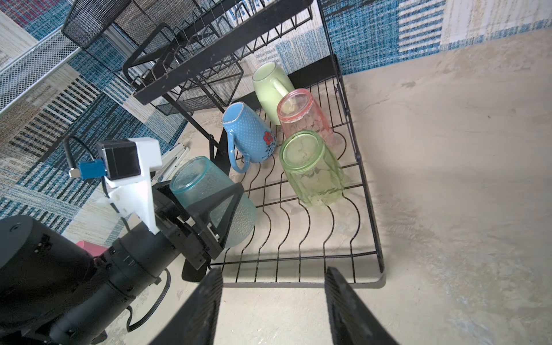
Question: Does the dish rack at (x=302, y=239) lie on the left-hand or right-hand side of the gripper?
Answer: right

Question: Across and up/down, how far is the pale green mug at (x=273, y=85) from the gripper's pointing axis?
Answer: 0.3cm to the left, 5.7cm up

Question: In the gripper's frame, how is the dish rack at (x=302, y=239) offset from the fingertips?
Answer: 4.5cm to the right, 14.5cm down, 17.4cm forward

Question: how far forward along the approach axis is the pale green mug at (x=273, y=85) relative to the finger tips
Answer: 34.8cm

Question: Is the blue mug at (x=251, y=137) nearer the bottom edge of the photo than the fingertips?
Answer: no

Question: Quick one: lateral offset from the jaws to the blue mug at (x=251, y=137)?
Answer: 4.4cm to the left

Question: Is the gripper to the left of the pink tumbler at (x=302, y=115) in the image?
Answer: yes

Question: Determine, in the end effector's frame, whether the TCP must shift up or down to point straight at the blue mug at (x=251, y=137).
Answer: down

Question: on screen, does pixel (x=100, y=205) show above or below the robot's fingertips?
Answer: above

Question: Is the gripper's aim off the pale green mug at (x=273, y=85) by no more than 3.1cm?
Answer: no

